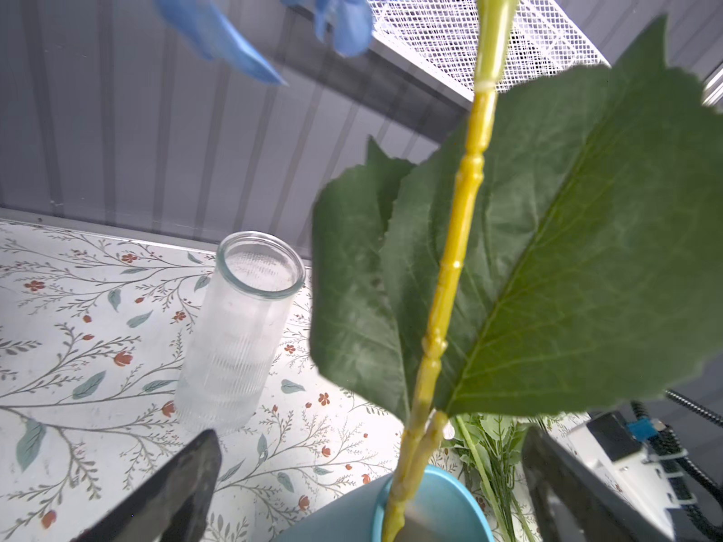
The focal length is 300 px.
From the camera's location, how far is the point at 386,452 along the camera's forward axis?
390 millimetres

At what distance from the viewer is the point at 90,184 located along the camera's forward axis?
1.384ft

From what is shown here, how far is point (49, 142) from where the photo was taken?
378mm

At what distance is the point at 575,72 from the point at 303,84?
0.408 m

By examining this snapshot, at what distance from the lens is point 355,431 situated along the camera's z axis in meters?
0.392

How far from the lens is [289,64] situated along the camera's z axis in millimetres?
388

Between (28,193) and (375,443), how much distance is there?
1.789 feet

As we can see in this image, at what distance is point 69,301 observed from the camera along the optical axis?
350 millimetres

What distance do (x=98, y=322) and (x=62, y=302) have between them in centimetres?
4.3

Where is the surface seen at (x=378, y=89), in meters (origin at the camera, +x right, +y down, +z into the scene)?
(0.025, -0.243, 0.435)

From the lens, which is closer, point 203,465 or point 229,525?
point 203,465

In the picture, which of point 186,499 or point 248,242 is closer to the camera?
point 186,499

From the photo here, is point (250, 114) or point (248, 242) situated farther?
point (250, 114)

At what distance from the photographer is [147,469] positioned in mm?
281

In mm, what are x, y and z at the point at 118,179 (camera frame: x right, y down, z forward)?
(-333, -118, 426)

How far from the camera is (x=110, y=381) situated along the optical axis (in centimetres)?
31.6

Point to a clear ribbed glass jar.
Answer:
(240,329)

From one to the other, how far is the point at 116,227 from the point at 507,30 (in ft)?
1.825
